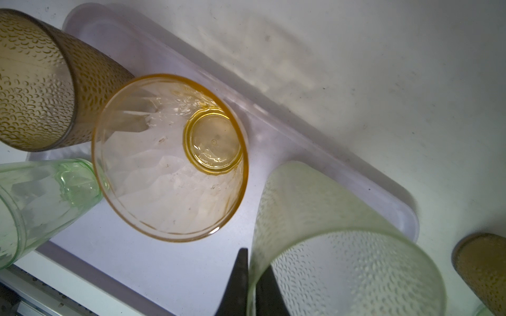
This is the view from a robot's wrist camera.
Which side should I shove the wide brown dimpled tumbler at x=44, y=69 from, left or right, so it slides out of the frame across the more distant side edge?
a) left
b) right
a)
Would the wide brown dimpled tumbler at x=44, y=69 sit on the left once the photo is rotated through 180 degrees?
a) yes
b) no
b)
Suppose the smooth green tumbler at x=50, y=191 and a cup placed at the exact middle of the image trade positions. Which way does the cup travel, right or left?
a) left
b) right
a)
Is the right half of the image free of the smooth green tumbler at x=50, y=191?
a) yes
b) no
a)
